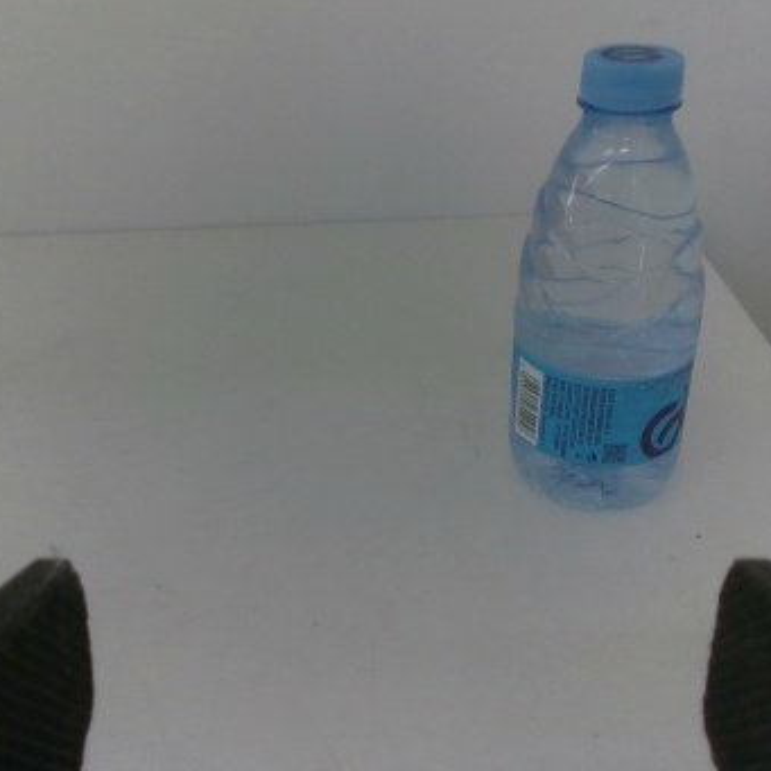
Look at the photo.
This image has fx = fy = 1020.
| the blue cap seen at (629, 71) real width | 1.2 in |
